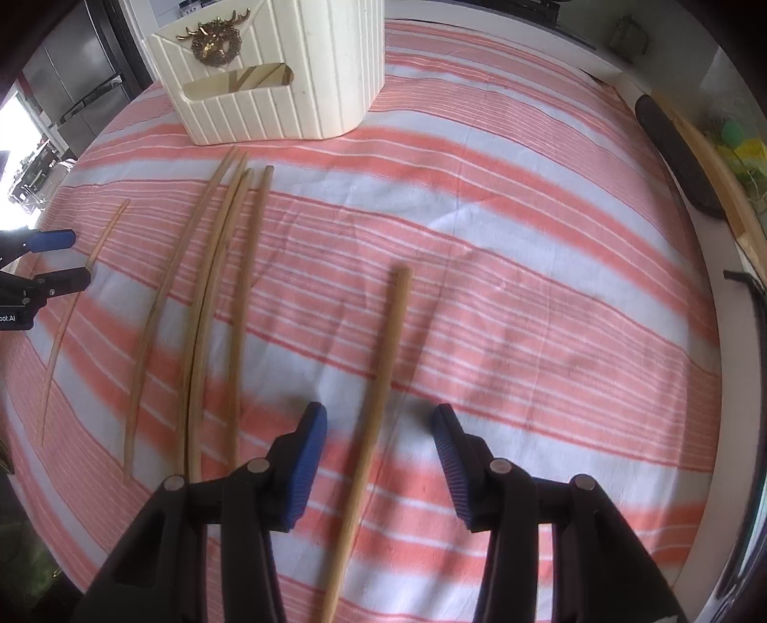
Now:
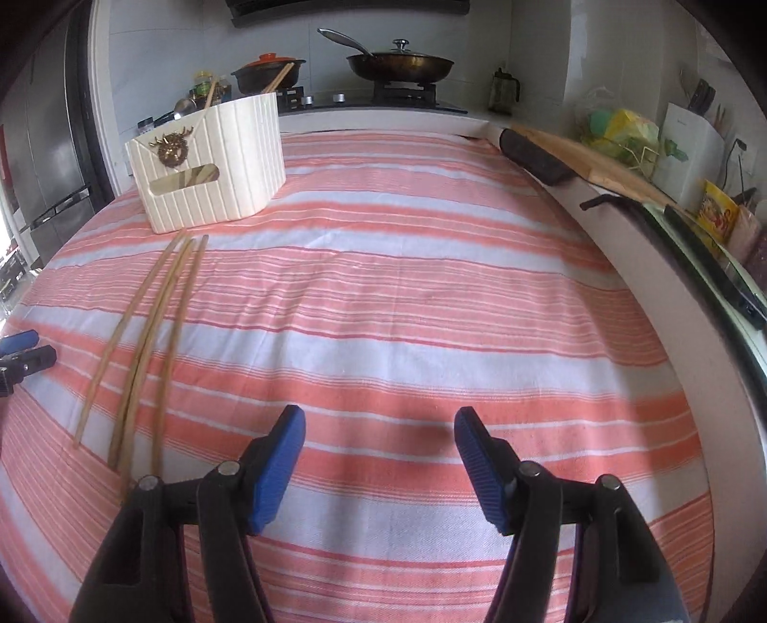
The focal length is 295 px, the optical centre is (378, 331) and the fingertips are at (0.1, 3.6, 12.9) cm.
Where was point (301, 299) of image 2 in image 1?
[425, 334]
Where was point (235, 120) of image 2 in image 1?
[326, 5]
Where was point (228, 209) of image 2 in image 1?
[304, 124]
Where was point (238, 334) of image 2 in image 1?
[332, 375]
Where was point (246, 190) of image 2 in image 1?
[333, 100]
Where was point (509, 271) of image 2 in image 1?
[646, 334]
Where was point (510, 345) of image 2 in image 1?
[621, 447]
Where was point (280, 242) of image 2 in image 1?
[388, 205]
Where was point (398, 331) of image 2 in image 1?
[533, 416]
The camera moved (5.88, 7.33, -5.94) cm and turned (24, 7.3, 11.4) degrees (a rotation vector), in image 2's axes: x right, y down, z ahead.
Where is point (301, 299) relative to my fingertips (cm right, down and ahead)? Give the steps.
Match in image 1: (425, 334)
Lens distortion: small
Corrected for the turn = (425, 334) rotated by (-24, -7.3, -11.4) degrees = (402, 458)
Shift in y = 458 - 299 = 159 px
Pixels from centre = 458 - 331 = 127 px
Depth = (focal length * move down - pixels from centre * move ahead) / shift = (295 * 7.33 - 127 * (-5.94)) / 159 = (2162.35 - (-754.38)) / 159 = 2916.73 / 159 = 18.3 cm
Right of the camera = (x - centre x) * depth / focal length = (301 - 378) * 18.3 / 295 = -4.8 cm
Down from the camera = (y - centre y) * depth / focal length = (299 - 331) * 18.3 / 295 = -2.0 cm
Offset = (right, down, depth) - fingertips = (-4.8, -2.0, 18.3) - (0.1, 3.6, 12.9) = (-4.9, -5.6, 5.4) cm
Between the fingers? no
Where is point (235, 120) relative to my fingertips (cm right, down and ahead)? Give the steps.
Match in image 1: (326, 5)
Lens distortion: too large to triangulate
Depth: about 19.1 cm
Right of the camera: about -12.8 cm
Down from the camera: about -18.9 cm
Offset = (right, down, depth) - fingertips = (-12.8, -18.9, 19.1) - (0.1, 3.6, 12.9) = (-12.9, -22.5, 6.2) cm
Between the fingers? no
